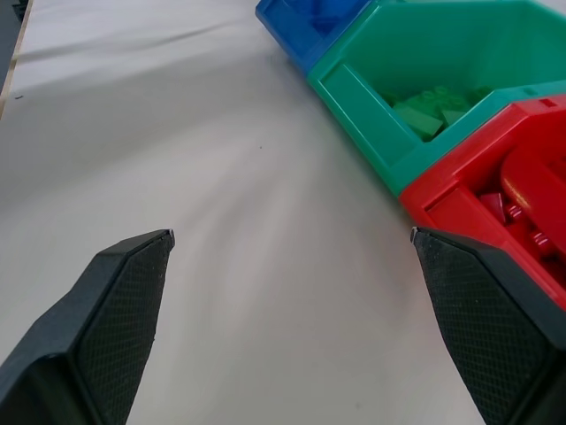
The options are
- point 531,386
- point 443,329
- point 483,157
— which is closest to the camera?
point 531,386

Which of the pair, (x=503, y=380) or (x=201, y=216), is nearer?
(x=503, y=380)

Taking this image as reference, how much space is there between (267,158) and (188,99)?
88mm

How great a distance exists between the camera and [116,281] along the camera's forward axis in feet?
0.219

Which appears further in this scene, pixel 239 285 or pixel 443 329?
pixel 239 285

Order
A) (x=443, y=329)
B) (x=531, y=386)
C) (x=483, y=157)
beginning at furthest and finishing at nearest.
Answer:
(x=483, y=157) > (x=443, y=329) > (x=531, y=386)

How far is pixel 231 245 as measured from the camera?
198 millimetres

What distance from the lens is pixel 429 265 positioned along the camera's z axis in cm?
9.5

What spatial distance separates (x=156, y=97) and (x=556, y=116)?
257mm

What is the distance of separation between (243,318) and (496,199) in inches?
5.71

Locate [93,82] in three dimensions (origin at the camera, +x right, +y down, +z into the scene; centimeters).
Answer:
(-14.7, -10.3, 27.6)

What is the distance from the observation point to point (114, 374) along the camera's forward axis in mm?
65

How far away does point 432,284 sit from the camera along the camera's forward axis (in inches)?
3.64

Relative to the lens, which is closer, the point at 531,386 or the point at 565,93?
the point at 531,386

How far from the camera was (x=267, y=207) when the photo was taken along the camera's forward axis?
0.716ft

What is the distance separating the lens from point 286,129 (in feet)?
0.865

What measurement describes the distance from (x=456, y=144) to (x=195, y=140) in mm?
165

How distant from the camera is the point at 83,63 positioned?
29.1 cm

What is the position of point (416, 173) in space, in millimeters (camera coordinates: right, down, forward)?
(75, -20, 188)

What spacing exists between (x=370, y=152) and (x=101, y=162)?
0.562 feet

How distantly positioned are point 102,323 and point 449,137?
17.8 cm

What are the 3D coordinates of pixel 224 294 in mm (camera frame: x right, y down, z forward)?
(-28, 43, 180)

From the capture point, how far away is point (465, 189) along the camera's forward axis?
17.4 centimetres
